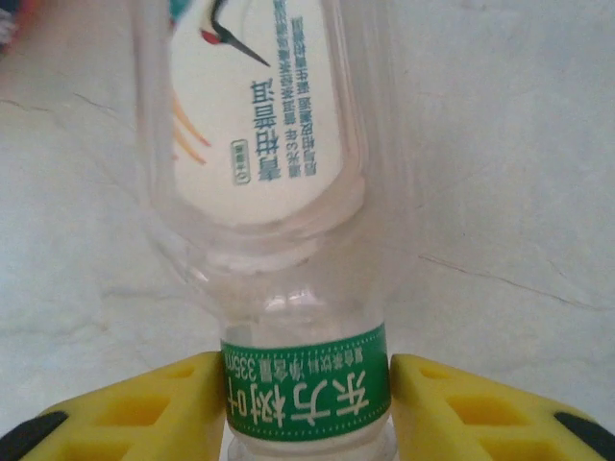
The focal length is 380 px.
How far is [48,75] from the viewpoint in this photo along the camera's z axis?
16.2cm

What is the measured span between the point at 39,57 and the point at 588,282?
228 mm

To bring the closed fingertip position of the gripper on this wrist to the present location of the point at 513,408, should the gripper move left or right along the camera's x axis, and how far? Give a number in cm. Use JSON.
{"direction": "right", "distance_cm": 3.4}

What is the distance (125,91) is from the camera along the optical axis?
0.153 meters

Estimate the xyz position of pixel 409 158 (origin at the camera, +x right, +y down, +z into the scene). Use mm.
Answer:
(36, -25, 127)

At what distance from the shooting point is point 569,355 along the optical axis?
12.4 cm

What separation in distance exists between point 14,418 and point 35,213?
12.3 cm

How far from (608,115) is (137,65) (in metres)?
0.163

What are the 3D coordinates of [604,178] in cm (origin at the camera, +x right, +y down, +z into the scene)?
(9.1, -1.6, 11.3)

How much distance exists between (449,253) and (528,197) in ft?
0.098

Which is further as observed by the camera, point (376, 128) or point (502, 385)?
point (376, 128)

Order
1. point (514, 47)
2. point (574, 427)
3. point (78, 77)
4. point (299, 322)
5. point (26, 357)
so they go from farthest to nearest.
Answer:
point (26, 357) > point (78, 77) > point (514, 47) > point (299, 322) > point (574, 427)

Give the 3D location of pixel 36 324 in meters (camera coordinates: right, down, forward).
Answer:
(-0.137, 0.047, 0.192)

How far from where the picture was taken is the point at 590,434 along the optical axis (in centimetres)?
5.7

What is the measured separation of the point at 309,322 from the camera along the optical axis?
80mm

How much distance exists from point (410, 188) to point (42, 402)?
8.65 inches

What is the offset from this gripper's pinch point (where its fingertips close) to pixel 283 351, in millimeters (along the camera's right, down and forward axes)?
(-5, -11, -17)

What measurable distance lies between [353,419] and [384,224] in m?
0.072

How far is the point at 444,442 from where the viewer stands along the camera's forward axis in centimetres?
5.5

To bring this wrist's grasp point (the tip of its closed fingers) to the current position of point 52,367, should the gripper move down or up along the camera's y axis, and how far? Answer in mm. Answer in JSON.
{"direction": "down", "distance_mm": 36}

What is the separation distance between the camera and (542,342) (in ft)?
0.413

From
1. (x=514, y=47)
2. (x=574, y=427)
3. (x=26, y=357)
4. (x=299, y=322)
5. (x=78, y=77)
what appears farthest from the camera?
(x=26, y=357)

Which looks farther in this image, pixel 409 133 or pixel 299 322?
pixel 409 133

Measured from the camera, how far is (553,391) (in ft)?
0.420

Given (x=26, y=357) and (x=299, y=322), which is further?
(x=26, y=357)

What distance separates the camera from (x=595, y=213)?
0.377ft

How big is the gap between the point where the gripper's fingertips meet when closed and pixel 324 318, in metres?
0.021
